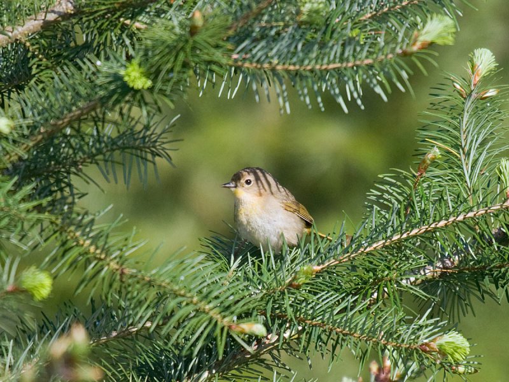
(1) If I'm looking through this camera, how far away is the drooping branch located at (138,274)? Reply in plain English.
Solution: Close to 58.8 centimeters.
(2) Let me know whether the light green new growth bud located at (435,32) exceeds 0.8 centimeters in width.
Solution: yes
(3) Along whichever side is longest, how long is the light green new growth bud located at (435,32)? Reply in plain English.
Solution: That's around 3.0 centimeters.
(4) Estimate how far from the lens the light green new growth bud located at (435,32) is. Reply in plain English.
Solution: Roughly 57.9 centimeters.
